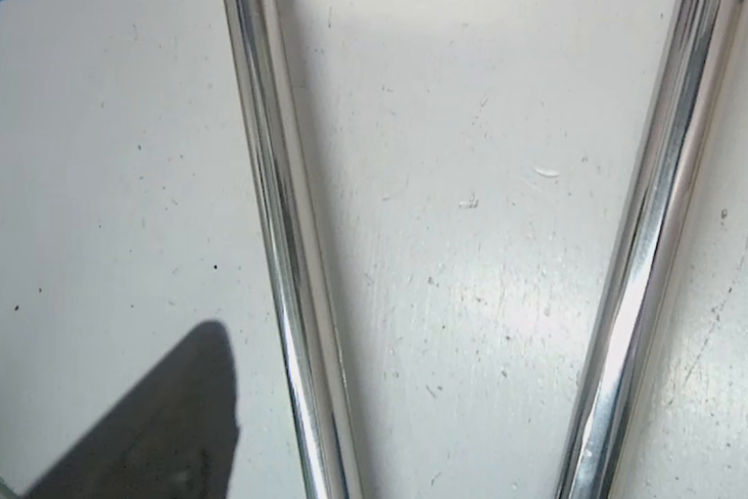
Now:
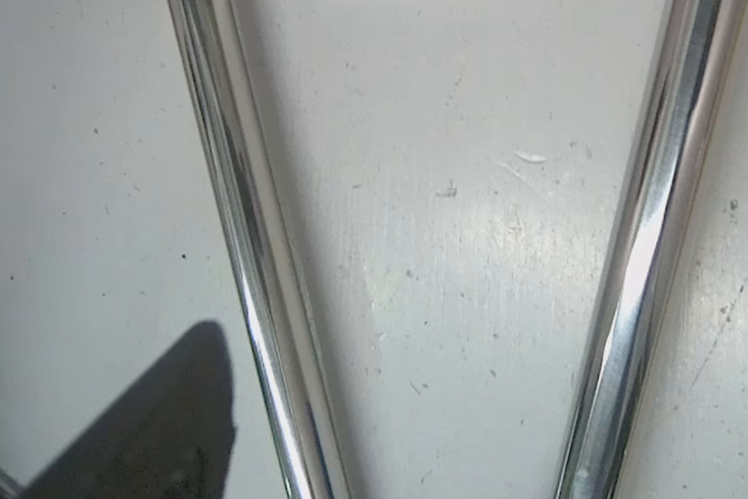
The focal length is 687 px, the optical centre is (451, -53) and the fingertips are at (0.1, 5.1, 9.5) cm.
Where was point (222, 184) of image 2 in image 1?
[263, 192]
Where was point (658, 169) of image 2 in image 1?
[658, 180]
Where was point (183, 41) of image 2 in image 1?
[238, 60]
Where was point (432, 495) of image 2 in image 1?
[441, 496]
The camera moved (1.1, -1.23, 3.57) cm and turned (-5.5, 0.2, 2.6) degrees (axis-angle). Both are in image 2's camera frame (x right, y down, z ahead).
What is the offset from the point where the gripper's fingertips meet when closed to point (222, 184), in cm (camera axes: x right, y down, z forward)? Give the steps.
Match in image 1: (263, 192)
Lens distortion: small
With the camera's turn undone = (263, 192) rotated by (5.5, -0.2, -2.6) degrees = (275, 128)
Parallax in y = 128 - 184 = -56 px
Pixels from centre = 128 - (-53) = 181 px
Depth = (focal length * move down - pixels from centre * move ahead) / parallax = (687 * (-1.23) - 181 * 3.57) / (-56) = (-845.01 - 646.17) / (-56) = -1491.18 / (-56) = 26.6 cm
Right of the camera ≈ -8.9 cm
Down from the camera ≈ 8.6 cm
From the fingertips = (right, down, depth) - fingertips = (-8.9, 8.6, 26.6) - (0.1, 5.1, 9.5) = (-9.0, 3.5, 17.1) cm
Between the fingers? no
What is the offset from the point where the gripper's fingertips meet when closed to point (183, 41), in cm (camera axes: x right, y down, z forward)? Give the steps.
Match in image 1: (238, 60)
Lens distortion: small
With the camera's turn undone = (238, 60) rotated by (5.5, -0.2, -2.6) degrees = (242, 3)
Parallax in x = 242 - 183 = 59 px
Pixels from centre = 242 - 451 = -209 px
Depth = (focal length * move right - pixels from centre * move ahead) / parallax = (687 * 1.1 - (-209) * 3.57) / 59 = (755.7 - (-746.13)) / 59 = 1501.83 / 59 = 25.5 cm
Right of the camera ≈ -10.0 cm
Down from the camera ≈ 3.3 cm
From the fingertips = (right, down, depth) - fingertips = (-10.0, 3.3, 25.5) - (0.1, 5.1, 9.5) = (-10.1, -1.8, 16.0) cm
Between the fingers? no
